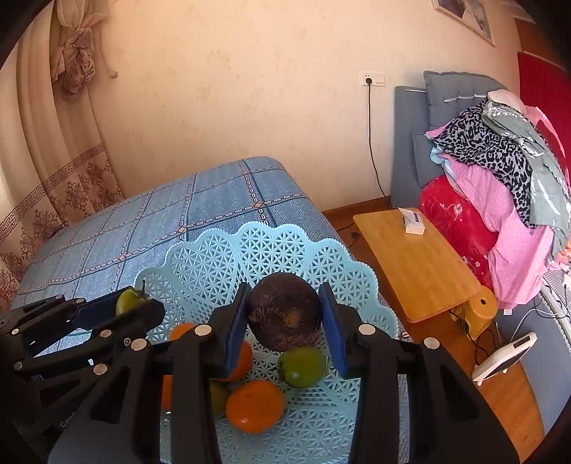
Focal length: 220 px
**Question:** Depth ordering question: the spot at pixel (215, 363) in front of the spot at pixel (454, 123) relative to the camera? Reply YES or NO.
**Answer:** YES.

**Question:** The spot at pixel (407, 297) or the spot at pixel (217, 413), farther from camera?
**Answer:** The spot at pixel (407, 297).

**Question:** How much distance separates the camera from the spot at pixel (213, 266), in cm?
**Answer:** 21.3cm.

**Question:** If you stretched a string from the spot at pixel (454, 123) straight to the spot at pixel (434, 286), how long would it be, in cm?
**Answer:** 96.3cm.

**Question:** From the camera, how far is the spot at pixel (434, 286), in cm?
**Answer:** 64.1cm.

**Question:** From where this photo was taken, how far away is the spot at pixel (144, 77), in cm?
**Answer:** 71.5cm.

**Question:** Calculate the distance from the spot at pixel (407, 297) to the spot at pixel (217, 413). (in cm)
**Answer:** 70.6cm.

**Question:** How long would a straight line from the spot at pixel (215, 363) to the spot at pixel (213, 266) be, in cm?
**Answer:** 15.6cm.

